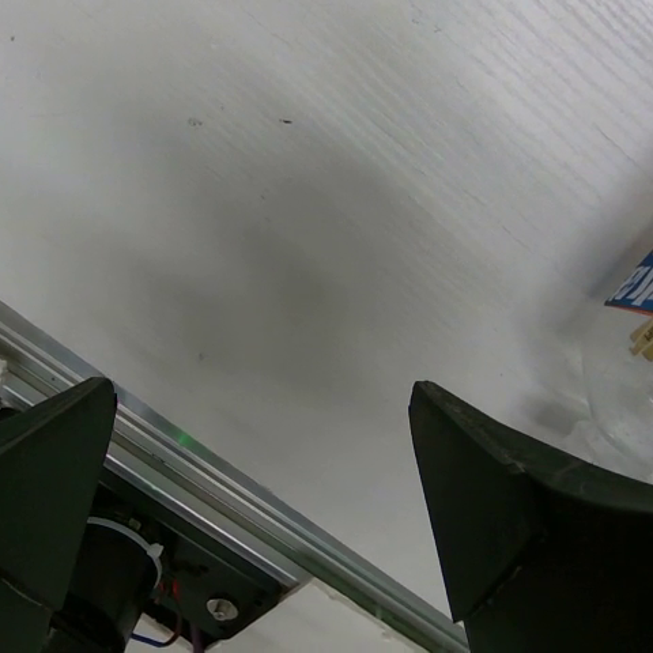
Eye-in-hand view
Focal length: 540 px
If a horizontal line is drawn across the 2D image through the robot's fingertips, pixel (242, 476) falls below it.
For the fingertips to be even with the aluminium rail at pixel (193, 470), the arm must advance 4.9 centimeters.
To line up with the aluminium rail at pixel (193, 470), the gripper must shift left.
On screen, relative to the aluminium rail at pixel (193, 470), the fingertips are higher.
